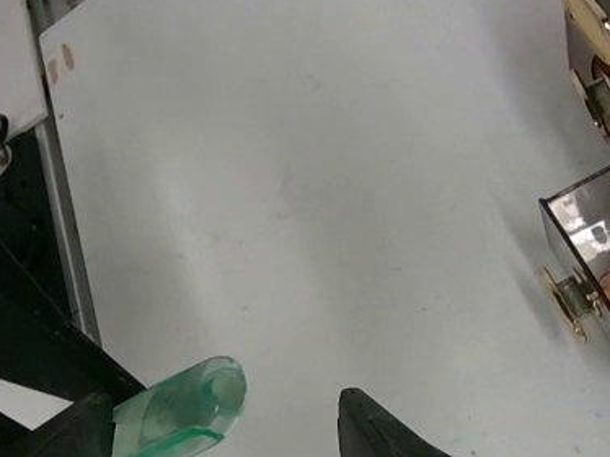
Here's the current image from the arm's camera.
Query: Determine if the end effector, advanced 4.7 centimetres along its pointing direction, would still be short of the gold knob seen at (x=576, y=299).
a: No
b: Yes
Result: b
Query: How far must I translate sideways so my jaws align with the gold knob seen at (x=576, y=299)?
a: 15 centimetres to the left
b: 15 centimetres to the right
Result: b
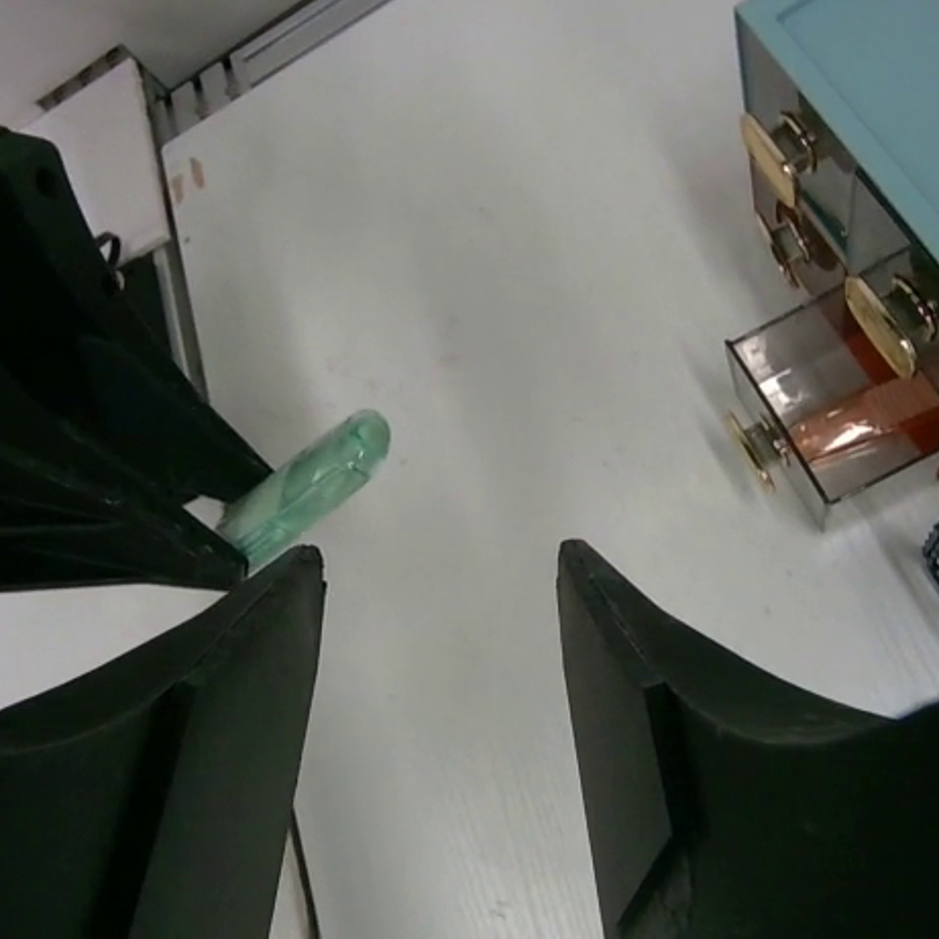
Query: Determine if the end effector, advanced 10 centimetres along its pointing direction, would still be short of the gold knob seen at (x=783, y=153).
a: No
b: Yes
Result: b
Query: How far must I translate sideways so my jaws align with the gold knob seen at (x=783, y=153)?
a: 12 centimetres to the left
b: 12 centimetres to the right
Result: b
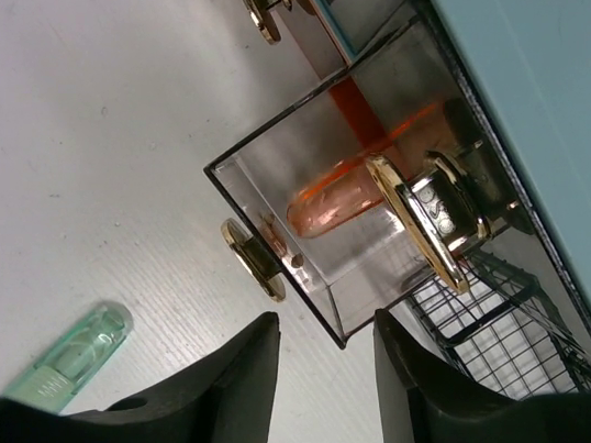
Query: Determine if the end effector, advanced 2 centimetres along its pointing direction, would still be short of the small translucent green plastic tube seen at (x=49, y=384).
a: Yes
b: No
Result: b
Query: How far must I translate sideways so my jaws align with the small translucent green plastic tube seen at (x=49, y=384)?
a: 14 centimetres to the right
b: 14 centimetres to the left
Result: b
